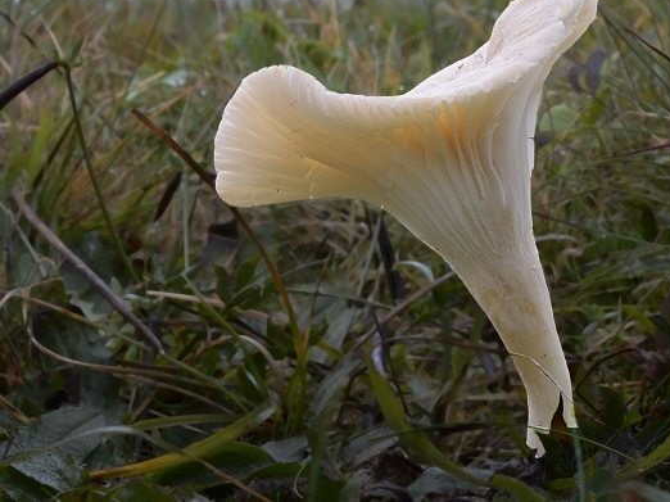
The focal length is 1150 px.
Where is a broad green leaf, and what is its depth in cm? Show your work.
Position in the image: (191, 448)
Opposite edges: (93, 480), (275, 410)
Span in pixels = sqrt((275 - 93)^2 + (480 - 410)^2) = 195 px
Real span ≈ 2.7 cm
Depth = focal length * real span / span in pixels = 1150 * 2.7 / 195 = 15.9 cm
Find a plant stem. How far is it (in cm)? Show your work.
Position in the image: (96, 182)
Opposite edges: (63, 64), (137, 283)
Span in pixels = sqrt((137 - 63)^2 + (283 - 64)^2) = 231 px
Real span ≈ 3.7 cm
Depth = focal length * real span / span in pixels = 1150 * 3.7 / 231 = 18.4 cm
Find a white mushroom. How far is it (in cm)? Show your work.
Position in the image: (431, 166)
Opposite edges: (262, 69), (570, 385)
Span in pixels = sqrt((570 - 262)^2 + (385 - 69)^2) = 441 px
Real span ≈ 5.9 cm
Depth = focal length * real span / span in pixels = 1150 * 5.9 / 441 = 15.4 cm
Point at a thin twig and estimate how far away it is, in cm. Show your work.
Position in the image: (240, 220)
Opposite edges: (135, 109), (302, 351)
Span in pixels = sqrt((302 - 135)^2 + (351 - 109)^2) = 294 px
Real span ≈ 4.7 cm
Depth = focal length * real span / span in pixels = 1150 * 4.7 / 294 = 18.4 cm
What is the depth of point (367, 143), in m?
0.149
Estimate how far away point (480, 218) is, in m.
0.154
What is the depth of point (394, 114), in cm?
14.1
